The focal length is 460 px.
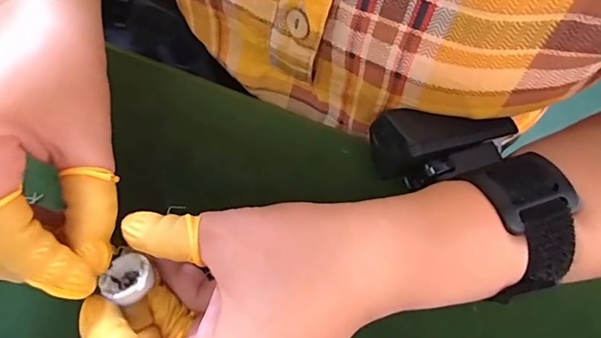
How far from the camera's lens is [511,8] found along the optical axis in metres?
0.158

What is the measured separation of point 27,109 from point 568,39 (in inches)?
7.52

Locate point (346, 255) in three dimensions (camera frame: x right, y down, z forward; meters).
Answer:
(0.016, 0.030, 0.163)

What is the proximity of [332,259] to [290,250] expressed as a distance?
16mm

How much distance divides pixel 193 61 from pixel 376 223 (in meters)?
0.237

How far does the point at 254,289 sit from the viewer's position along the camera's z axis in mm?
162

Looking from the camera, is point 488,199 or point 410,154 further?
point 410,154

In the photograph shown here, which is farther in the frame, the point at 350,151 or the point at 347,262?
the point at 350,151

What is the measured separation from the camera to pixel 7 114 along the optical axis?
0.504 ft

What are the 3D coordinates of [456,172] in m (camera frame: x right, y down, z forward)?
(0.070, 0.001, 0.210)

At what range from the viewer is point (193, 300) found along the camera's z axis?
8.36 inches

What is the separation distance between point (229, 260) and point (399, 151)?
0.092 m

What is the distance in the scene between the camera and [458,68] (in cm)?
18.4

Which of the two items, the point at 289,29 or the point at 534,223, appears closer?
the point at 534,223

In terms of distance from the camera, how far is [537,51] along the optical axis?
0.564ft

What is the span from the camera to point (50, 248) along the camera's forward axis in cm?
16.4

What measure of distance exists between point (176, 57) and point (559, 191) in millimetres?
274

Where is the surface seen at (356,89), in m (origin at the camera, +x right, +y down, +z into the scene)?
(0.027, -0.038, 0.223)

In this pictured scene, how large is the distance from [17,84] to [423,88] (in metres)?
0.156

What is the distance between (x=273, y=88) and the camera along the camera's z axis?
268mm

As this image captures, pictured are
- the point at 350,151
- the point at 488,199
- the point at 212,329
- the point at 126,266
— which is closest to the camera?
the point at 212,329

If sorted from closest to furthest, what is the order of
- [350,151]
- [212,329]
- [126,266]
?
[212,329], [126,266], [350,151]

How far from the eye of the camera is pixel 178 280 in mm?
213
